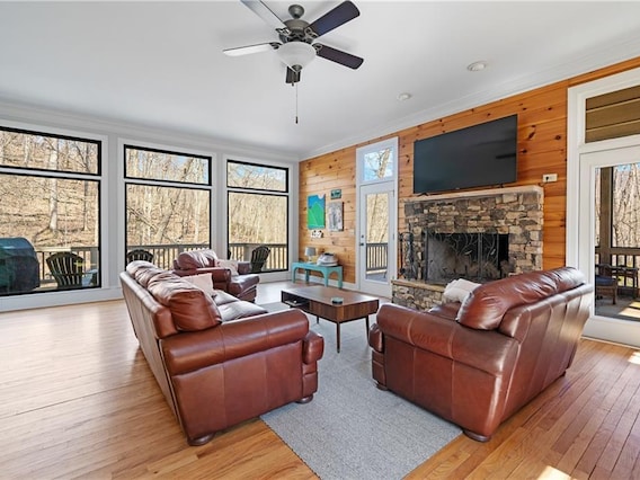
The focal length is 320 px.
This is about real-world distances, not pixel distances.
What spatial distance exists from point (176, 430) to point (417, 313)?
1662mm

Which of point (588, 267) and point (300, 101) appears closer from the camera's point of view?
point (588, 267)

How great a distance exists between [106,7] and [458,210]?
4361 mm

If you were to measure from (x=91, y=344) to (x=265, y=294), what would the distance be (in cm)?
288

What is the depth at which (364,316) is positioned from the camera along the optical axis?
3.31 meters

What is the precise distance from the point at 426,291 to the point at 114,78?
479 cm

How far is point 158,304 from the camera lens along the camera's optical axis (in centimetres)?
185

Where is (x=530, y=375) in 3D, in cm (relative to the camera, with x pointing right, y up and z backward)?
(129, -83, -196)

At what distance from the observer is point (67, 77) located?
390 centimetres

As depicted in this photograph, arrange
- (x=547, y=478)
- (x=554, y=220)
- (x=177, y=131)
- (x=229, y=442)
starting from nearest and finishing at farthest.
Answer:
(x=547, y=478) → (x=229, y=442) → (x=554, y=220) → (x=177, y=131)

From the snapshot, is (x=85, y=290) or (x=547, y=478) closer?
(x=547, y=478)

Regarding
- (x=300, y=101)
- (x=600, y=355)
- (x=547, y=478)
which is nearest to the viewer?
(x=547, y=478)

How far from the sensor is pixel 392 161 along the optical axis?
5626mm

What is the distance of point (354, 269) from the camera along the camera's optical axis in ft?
21.0

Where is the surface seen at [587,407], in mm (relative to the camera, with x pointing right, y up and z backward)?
(1824, -1139, -2175)

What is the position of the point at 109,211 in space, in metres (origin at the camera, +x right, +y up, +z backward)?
(-3.58, 0.49, -5.56)

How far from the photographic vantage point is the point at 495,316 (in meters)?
1.76

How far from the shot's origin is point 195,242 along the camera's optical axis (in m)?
6.58

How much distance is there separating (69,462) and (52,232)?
4696 mm

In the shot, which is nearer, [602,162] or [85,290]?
[602,162]

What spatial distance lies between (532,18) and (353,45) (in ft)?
5.17

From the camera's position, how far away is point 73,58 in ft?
11.4

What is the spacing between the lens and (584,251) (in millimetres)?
3532
